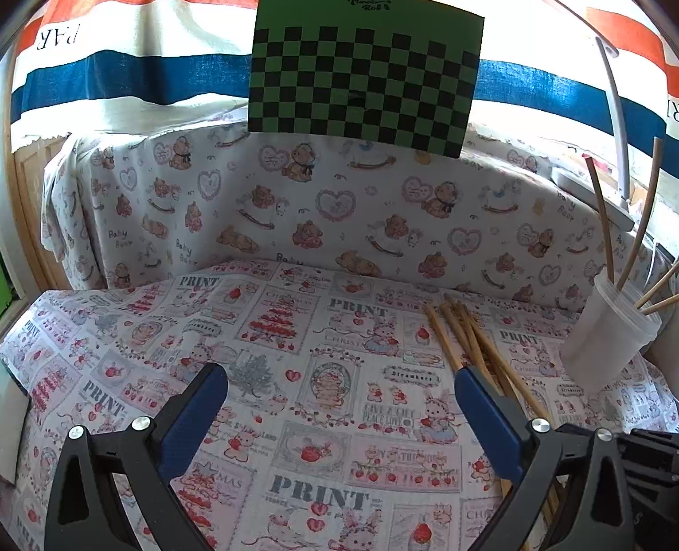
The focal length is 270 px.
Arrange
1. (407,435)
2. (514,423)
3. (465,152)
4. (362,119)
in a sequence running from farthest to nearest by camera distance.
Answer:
(465,152), (362,119), (407,435), (514,423)

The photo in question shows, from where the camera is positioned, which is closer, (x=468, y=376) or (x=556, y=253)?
(x=468, y=376)

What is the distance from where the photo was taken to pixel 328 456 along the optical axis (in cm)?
13.4

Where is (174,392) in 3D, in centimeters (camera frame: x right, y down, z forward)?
(-11.4, 7.9, 15.0)

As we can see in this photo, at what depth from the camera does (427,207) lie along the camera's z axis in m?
0.241

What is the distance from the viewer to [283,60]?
156mm

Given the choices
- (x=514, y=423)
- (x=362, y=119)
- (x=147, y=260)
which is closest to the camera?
(x=514, y=423)

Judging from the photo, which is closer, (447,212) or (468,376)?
(468,376)

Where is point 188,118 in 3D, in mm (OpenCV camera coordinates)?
(-169, -179, 234)

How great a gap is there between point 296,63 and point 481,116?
9.78 inches

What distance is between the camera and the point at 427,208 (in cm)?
24.1

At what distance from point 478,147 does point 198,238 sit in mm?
355

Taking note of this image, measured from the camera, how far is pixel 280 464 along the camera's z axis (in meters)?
0.125

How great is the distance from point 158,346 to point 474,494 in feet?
0.849

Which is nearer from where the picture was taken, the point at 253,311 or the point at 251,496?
the point at 251,496

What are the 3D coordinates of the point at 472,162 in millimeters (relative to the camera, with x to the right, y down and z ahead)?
(120, -103, 210)

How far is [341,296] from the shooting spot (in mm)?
261

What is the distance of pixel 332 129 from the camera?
0.190 meters

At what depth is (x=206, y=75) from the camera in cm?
20.7

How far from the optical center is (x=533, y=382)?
0.616 feet

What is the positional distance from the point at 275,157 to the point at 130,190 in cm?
20.4

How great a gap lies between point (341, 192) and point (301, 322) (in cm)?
12.1

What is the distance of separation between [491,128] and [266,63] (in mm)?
282
